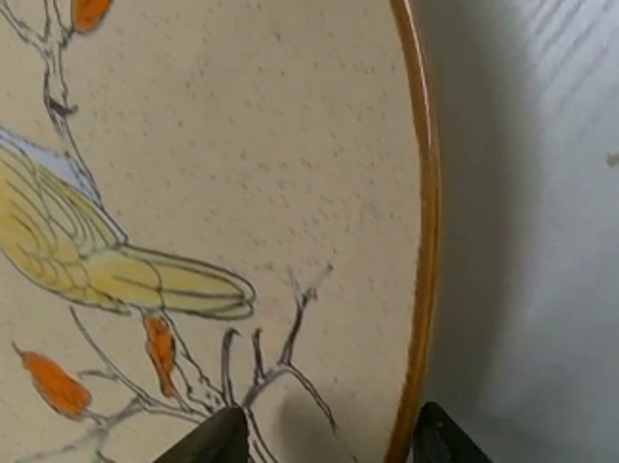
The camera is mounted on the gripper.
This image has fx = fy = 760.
Please tell me whether the point at 454,250 or the point at 65,88 is farther from the camera. The point at 65,88
Please tell me whether the point at 151,153 or the point at 75,391 is farther from the camera. The point at 75,391
Judging from the image, how far is the plate @ 124,147 from the point at 65,88, in inches? Roughly 0.8 in
I need to know: is the plate @ 124,147 over 9 in from the camera? Return a boolean. False
What depth would a depth sensor at the camera report for the point at 92,183, in inches? Roughly 7.0 in
What's the depth to the point at 141,340, in inches? Roughly 7.1 in
How far is the point at 126,305 away from the point at 151,153, in inches? Roughly 1.5 in
Could you estimate how far the point at 126,305 is from the camera, in inches? Roughly 7.1 in
